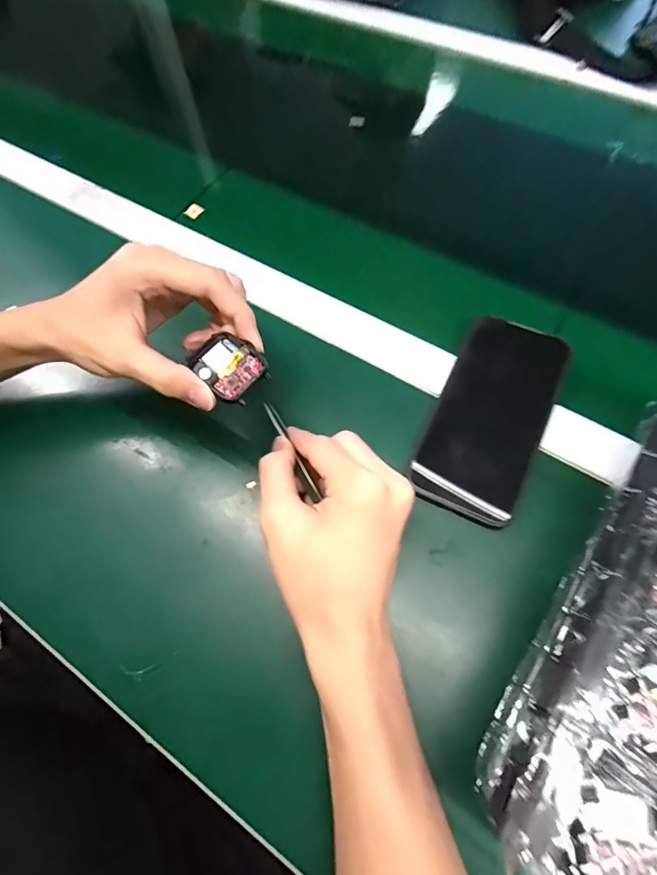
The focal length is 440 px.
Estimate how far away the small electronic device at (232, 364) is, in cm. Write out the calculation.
Opposite edges: (187, 357), (243, 403)
Real size across the line of sight ≈ 4.5 cm
Apparent size = sqrt((243 - 187)^2 + (403 - 357)^2) = 72 px
Distance from the camera = focal length * real size / apparent size = 440 * 4.5 / 72 = 27.5 cm
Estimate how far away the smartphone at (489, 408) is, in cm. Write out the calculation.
Opposite edges: (525, 327), (453, 511)
Real size across the line of sight ≈ 14.6 cm
Apparent size = sqrt((525 - 453)^2 + (511 - 327)^2) = 198 px
Distance from the camera = focal length * real size / apparent size = 440 * 14.6 / 198 = 32.4 cm
